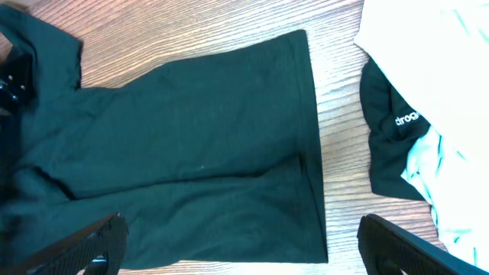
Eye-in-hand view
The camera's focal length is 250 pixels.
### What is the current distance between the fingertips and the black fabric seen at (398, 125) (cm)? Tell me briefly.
Something like 26.2 cm.

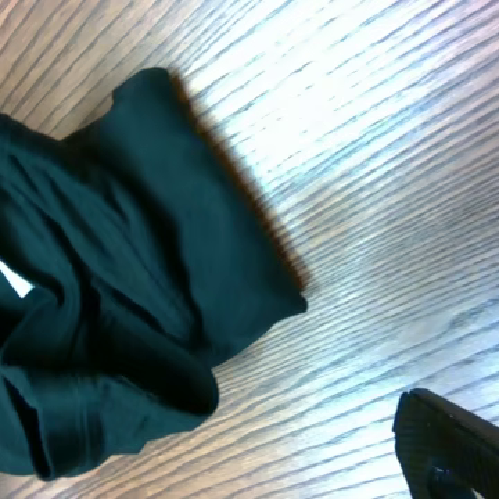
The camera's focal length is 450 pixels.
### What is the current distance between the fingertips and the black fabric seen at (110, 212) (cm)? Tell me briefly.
Something like 11.2 cm.

